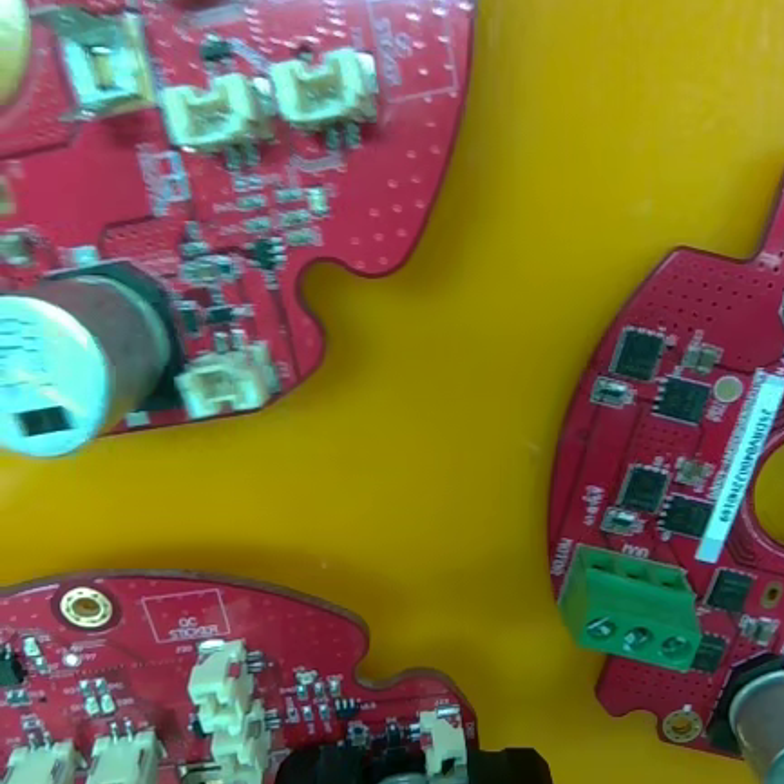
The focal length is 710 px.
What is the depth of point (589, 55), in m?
0.086
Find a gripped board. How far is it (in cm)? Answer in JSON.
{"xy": [129, 761], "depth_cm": 9.6}
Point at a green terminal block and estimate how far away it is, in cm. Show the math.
Location: (632, 602)
Opposite edges: (562, 592), (699, 625)
Size in pixels = sqrt((699 - 562)**2 + (625 - 592)**2) = 141 px
True size ~ 1.9 cm
Depth = focal length * true size / size in pixels = 710 * 1.9 / 141 = 9.6 cm
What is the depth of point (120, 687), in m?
0.096
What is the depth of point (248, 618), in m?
0.094
